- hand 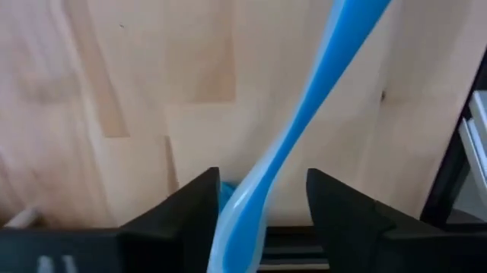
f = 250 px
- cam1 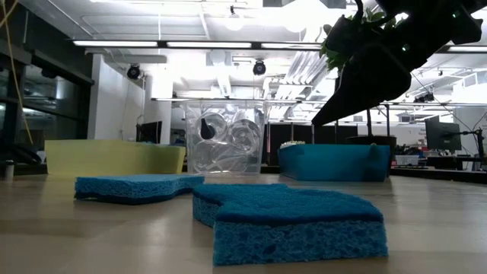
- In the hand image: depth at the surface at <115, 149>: 0.165 m.
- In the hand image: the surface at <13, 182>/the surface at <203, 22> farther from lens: The surface at <13, 182>.
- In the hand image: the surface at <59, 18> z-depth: 0.128 m.
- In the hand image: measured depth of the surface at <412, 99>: 0.149 m.
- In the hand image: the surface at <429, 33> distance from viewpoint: 0.131 m.
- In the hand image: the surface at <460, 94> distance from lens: 0.147 m.
